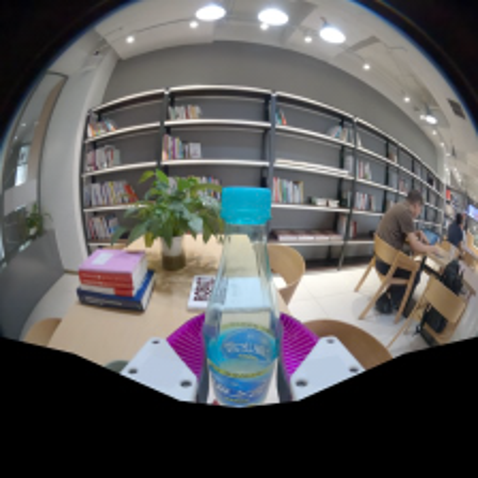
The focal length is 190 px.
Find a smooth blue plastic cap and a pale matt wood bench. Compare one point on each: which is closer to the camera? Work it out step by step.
Smooth blue plastic cap: at (246, 208), depth ≈ 10.6 cm
Pale matt wood bench: at (129, 321), depth ≈ 38.0 cm
Depths: 10.6 < 38.0
Closer: smooth blue plastic cap
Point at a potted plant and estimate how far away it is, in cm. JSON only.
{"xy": [171, 208], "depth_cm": 50.2}
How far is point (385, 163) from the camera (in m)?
2.09
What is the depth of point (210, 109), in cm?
169.6
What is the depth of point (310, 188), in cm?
213.2
